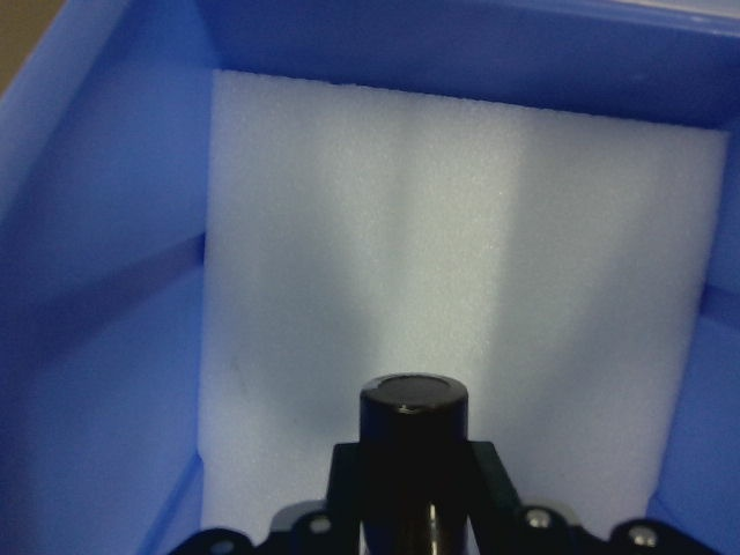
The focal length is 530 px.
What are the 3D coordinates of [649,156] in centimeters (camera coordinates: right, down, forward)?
(10.2, -4.4, 20.0)

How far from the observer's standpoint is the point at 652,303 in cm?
21.1

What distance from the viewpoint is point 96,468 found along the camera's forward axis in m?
0.142

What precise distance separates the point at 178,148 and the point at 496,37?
10.4cm

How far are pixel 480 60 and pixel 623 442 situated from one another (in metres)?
0.163

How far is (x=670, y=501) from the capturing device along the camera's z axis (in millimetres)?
212

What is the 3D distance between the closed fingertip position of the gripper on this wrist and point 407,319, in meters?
0.066

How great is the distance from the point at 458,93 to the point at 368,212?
0.178ft

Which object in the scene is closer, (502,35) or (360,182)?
(502,35)

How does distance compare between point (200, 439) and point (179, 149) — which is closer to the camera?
point (179, 149)

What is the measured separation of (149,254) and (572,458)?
0.596 feet

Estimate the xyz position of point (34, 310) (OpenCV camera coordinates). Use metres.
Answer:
(-0.070, 0.007, 0.109)

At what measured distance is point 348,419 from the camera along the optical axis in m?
0.218

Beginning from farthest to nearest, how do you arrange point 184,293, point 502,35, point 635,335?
point 635,335 > point 184,293 > point 502,35

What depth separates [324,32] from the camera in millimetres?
166

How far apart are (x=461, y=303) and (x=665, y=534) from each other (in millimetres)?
115

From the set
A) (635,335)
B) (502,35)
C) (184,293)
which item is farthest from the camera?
(635,335)

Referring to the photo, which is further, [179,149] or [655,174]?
[655,174]

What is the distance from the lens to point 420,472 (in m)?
0.132

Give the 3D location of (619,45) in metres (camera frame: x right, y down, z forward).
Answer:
(0.072, -0.068, 0.159)

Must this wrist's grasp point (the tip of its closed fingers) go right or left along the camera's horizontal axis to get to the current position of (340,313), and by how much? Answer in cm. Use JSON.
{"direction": "left", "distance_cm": 2.5}

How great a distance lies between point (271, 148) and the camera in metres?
0.197

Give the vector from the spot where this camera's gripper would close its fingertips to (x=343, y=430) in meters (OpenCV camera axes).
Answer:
(-0.024, 0.004, 0.059)

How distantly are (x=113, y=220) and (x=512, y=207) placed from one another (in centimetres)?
13.7

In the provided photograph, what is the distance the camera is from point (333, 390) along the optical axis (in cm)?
21.6

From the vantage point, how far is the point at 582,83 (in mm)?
180

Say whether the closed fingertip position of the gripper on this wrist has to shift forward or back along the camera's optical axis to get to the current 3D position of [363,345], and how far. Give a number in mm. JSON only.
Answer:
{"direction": "forward", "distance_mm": 53}
